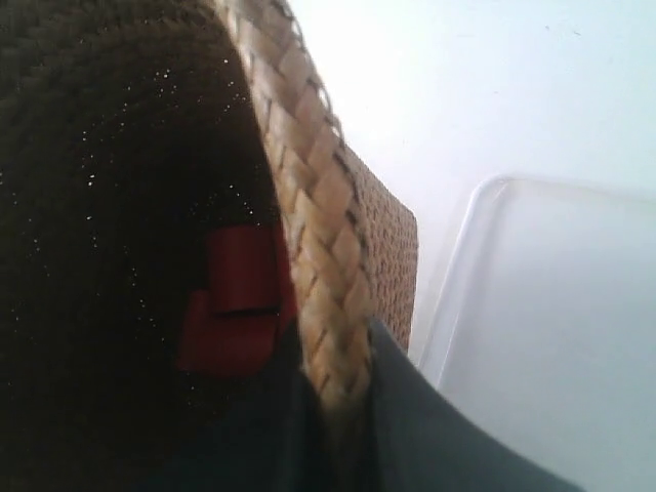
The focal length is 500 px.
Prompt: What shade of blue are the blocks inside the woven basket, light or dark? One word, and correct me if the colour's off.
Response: Red

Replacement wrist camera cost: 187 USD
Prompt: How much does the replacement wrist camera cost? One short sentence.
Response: The replacement wrist camera costs 187 USD.

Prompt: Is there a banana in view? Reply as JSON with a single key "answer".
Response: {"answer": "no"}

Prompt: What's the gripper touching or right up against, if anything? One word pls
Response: Basket

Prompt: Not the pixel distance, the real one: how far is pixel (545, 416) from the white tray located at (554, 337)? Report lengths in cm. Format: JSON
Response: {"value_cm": 5.2}

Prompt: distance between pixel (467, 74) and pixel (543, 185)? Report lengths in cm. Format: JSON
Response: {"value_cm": 12.8}

